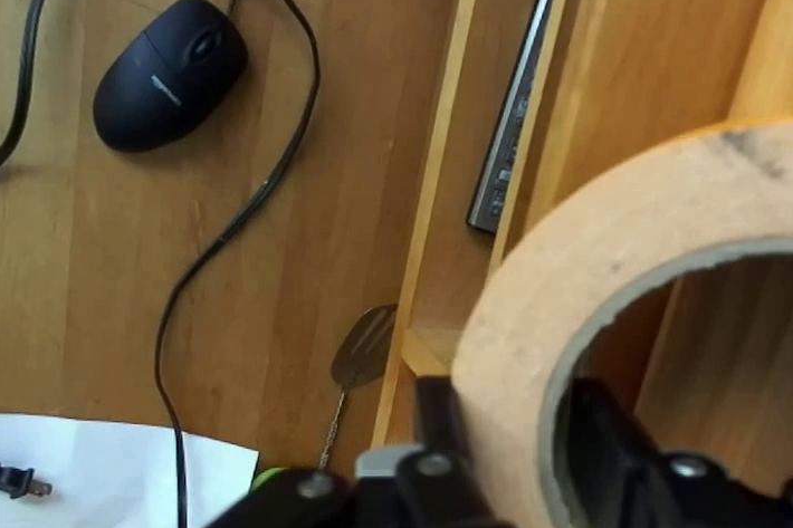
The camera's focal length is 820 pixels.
The maximum extent of the black mouse at pixel 173,73 is roughly eleven centimetres.
